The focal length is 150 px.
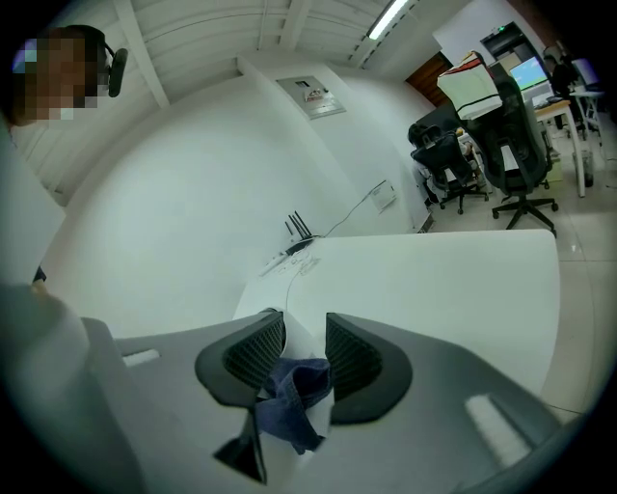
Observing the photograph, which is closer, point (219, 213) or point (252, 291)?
point (252, 291)

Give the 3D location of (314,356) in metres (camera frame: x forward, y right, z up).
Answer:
(0.161, 0.011, -0.149)

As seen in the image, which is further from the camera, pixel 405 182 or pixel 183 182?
pixel 405 182

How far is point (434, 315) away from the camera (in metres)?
0.132

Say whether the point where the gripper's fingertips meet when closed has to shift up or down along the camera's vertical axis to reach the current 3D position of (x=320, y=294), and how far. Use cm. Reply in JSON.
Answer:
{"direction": "down", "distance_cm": 7.8}

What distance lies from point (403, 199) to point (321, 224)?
906 millimetres

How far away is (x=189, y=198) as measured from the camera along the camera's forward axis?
0.905 metres

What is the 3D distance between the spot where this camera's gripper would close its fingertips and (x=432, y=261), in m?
0.243

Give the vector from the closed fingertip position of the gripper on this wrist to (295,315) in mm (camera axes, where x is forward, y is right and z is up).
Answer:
(222, -19, -126)

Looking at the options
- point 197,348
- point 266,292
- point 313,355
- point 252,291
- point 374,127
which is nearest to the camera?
point 197,348

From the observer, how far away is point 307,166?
3.911ft

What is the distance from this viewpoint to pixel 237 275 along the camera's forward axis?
3.323ft

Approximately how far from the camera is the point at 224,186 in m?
0.990

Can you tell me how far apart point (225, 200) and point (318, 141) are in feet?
2.842

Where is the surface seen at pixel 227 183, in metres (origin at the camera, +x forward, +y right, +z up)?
(0.996, -0.608, 0.447)

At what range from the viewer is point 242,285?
102.0 cm

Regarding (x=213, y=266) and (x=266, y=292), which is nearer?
(x=266, y=292)

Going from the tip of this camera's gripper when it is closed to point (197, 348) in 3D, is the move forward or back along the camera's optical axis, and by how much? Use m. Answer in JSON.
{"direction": "back", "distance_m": 0.059}

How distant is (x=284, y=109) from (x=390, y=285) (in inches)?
59.61

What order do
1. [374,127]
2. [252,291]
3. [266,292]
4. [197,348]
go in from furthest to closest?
[374,127]
[252,291]
[266,292]
[197,348]

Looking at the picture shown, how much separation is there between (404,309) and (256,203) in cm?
110.7

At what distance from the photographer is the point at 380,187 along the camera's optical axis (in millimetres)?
1169

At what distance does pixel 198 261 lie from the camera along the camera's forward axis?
923mm

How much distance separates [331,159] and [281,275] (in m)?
0.963

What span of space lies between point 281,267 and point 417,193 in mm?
1694

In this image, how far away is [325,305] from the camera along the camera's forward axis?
11.75 inches

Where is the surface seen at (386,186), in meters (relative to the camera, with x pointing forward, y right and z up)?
(1.186, 0.730, 0.505)
